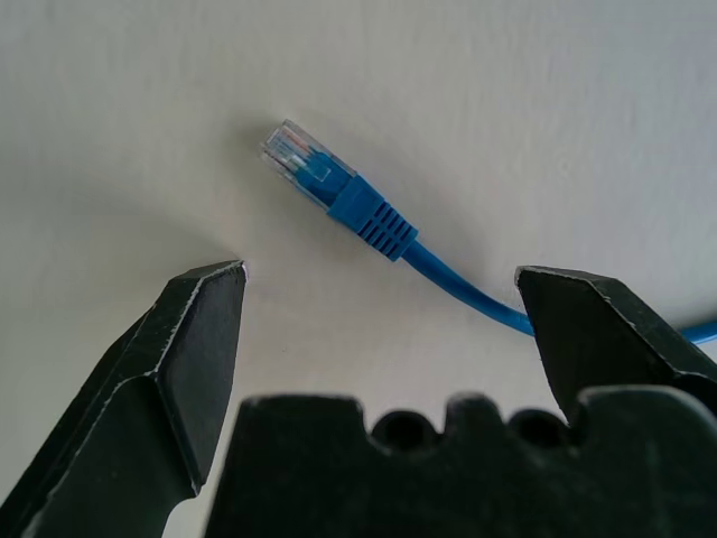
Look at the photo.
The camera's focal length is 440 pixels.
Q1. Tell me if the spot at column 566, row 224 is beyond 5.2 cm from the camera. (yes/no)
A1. yes

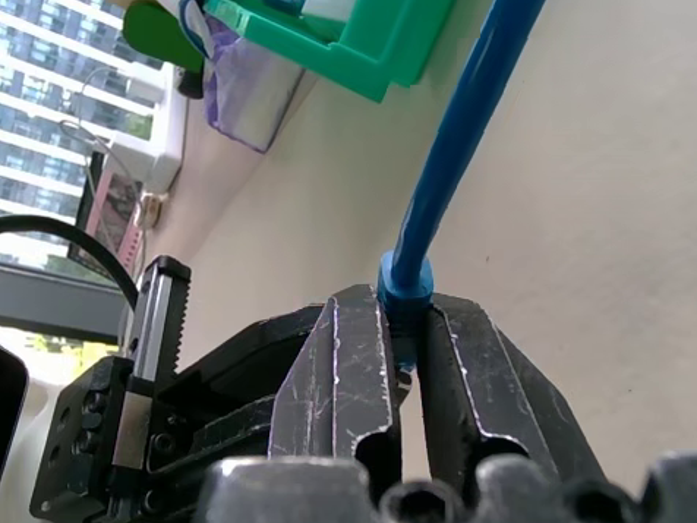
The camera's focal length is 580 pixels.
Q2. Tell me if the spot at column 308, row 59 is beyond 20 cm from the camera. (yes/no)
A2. yes

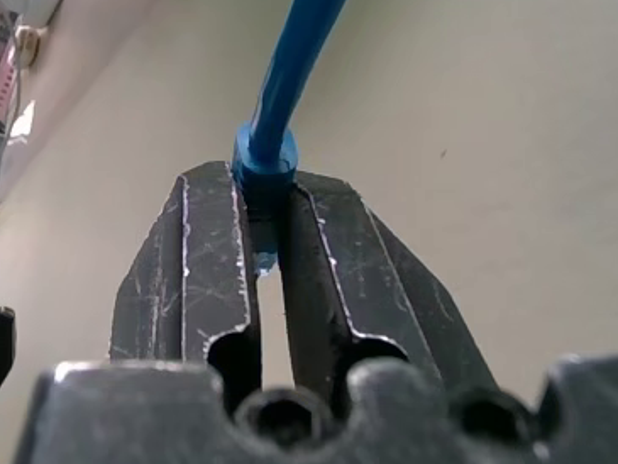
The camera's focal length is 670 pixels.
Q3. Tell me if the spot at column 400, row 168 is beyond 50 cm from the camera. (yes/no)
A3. no

